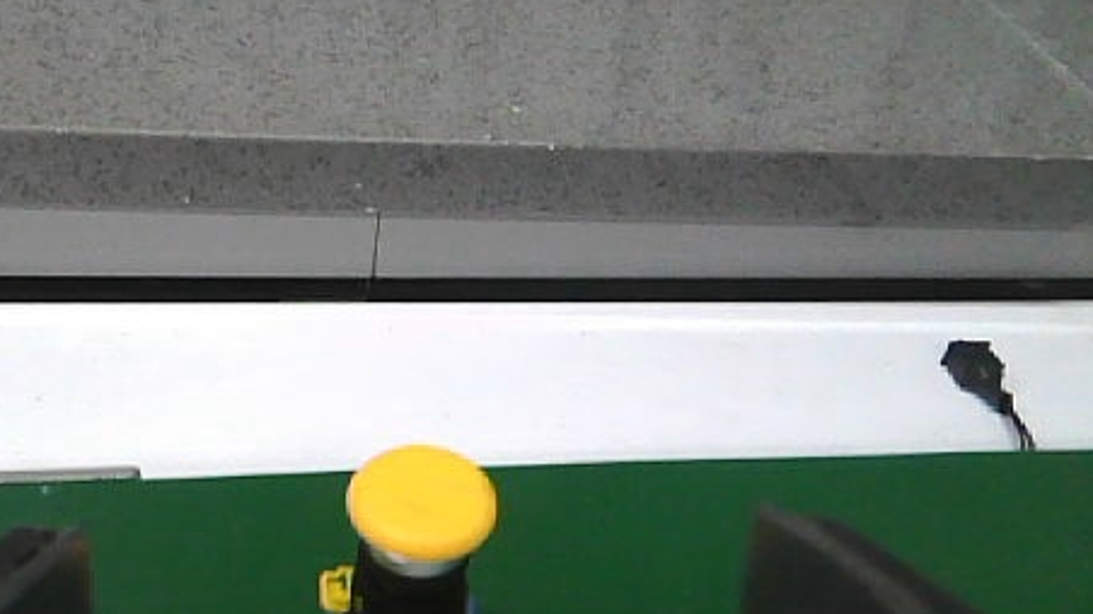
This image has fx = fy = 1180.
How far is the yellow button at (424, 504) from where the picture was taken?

I'd estimate 0.310 m.

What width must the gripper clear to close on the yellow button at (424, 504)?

Around 0.039 m, I'd say.

